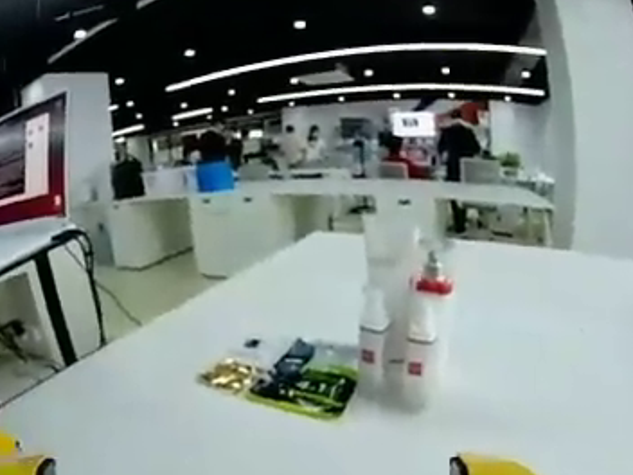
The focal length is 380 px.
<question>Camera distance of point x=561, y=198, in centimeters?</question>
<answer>Roughly 239.1 centimeters from the viewpoint.</answer>
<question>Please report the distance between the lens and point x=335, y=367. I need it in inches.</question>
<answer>The camera is 18.1 inches from point x=335, y=367.</answer>
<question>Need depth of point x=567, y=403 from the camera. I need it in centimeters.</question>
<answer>Depth: 35.2 centimeters.</answer>
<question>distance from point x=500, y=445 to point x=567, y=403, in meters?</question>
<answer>It's about 0.130 meters.</answer>
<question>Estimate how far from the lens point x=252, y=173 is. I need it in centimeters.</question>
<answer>The depth is 462.6 centimeters.</answer>
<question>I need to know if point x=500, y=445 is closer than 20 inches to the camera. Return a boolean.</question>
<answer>true</answer>
